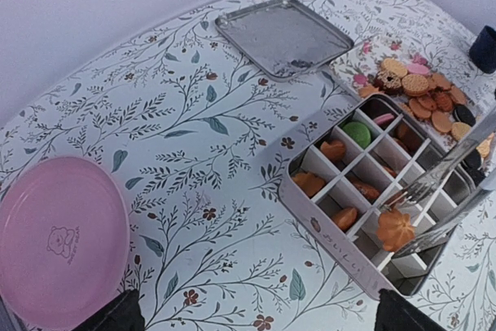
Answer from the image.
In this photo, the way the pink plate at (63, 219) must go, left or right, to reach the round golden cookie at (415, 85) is right.
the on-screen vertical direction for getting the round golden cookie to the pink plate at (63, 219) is down
